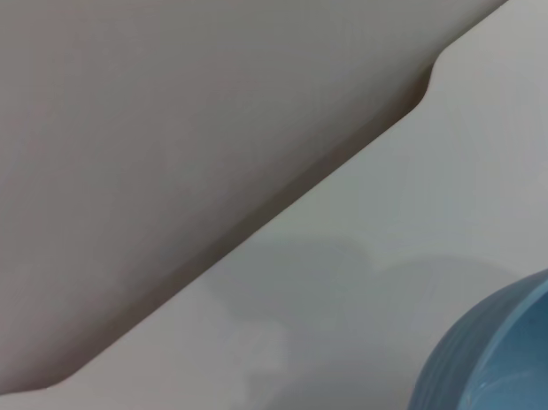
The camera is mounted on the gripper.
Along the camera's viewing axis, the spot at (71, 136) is 24.6 cm out.
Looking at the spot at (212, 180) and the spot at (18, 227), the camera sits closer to the spot at (18, 227).
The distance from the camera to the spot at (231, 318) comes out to 34.1 cm.
